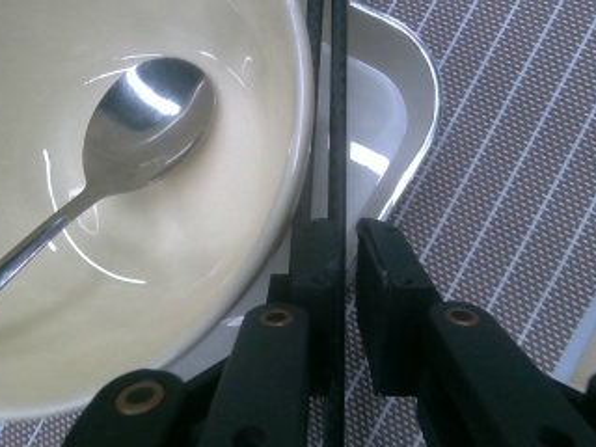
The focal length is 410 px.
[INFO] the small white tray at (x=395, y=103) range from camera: 5.4 inches
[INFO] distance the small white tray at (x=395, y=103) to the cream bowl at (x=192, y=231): 3.2 inches
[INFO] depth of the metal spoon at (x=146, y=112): 4.9 inches
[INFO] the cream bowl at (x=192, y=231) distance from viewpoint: 5.3 inches
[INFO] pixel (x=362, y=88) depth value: 5.5 inches
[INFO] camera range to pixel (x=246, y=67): 4.7 inches
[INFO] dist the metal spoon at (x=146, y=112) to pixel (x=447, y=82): 4.0 inches
